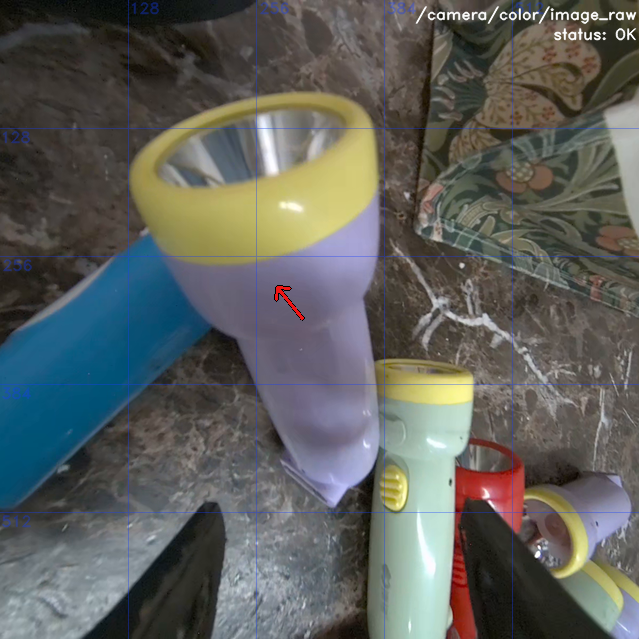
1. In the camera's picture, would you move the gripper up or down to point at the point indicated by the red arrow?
up
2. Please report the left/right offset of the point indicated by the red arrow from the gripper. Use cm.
left 1.1 cm
